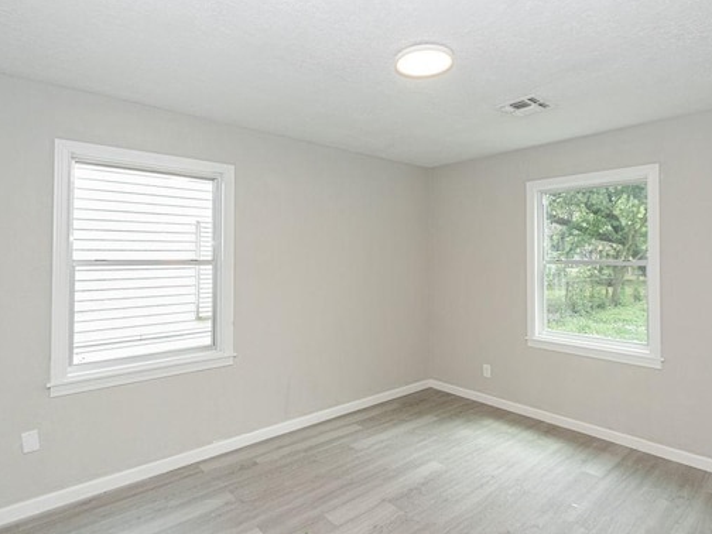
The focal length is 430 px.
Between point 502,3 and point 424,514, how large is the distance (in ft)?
8.68

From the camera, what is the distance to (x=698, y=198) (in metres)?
2.81

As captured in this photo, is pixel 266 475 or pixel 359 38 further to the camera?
pixel 266 475

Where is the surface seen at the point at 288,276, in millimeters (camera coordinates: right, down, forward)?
(-568, 82, 3762)

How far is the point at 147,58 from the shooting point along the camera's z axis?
2361mm

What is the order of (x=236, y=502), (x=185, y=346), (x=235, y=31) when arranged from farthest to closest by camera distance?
(x=185, y=346), (x=236, y=502), (x=235, y=31)

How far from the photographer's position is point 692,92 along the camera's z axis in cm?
248

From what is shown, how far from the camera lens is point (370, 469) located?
3002 mm

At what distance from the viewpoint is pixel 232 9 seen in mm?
1859

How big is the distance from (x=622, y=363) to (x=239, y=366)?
3071mm

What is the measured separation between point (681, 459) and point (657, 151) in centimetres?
228

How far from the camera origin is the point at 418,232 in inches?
190

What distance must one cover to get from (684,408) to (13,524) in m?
4.33

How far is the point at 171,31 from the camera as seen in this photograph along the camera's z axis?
207 cm

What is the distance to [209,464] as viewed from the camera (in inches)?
126

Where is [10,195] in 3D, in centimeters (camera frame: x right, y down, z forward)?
(-197, -41, 264)

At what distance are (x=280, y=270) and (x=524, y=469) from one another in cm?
245

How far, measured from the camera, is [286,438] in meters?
3.59

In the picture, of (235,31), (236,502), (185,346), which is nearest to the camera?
(235,31)

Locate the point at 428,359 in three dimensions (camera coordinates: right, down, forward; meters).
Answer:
(0.86, 1.09, 4.91)

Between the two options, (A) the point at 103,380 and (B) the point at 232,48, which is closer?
(B) the point at 232,48

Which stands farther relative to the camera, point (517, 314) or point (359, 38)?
point (517, 314)

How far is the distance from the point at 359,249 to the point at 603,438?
272 centimetres
